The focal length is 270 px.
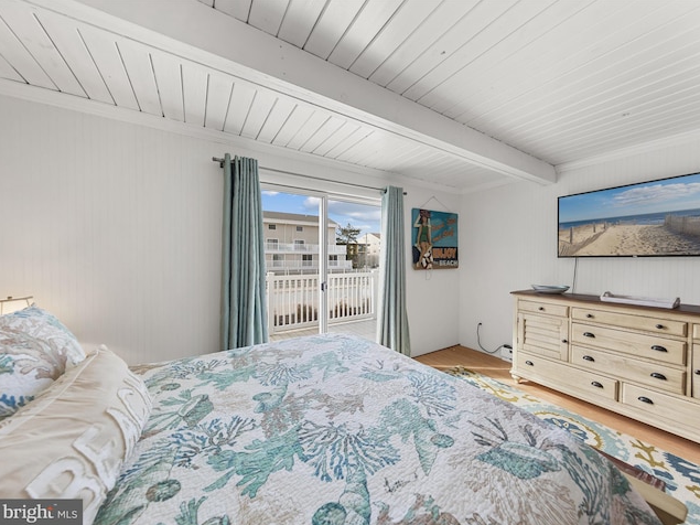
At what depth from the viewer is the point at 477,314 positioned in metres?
3.96

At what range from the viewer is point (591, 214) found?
2.78 metres

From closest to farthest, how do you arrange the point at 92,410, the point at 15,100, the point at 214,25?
the point at 92,410 → the point at 214,25 → the point at 15,100

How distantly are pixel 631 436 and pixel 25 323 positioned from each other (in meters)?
3.72

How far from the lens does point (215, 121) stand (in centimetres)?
218

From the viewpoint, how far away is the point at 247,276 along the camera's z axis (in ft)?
7.89

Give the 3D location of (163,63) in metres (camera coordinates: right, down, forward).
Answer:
(-1.04, -1.11, 1.51)

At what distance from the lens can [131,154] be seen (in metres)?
2.06

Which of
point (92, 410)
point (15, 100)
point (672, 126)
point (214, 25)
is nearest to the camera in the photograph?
point (92, 410)

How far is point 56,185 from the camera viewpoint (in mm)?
1831

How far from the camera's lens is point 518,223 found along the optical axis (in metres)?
3.47

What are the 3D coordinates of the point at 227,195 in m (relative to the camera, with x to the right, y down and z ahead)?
(-1.06, -0.58, 2.33)

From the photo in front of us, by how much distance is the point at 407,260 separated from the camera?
3652mm

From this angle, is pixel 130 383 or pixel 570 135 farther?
pixel 570 135

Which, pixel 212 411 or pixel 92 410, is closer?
pixel 92 410

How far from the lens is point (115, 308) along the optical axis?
2015mm

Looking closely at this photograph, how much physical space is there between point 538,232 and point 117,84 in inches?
163

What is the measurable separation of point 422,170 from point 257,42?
2.43 metres

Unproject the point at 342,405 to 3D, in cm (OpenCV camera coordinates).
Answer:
(-3, 59, 111)

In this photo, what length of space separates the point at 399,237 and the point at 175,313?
2488 mm

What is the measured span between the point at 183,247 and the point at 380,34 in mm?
2070

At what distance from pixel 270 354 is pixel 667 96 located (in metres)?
3.08

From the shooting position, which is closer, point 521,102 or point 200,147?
point 521,102
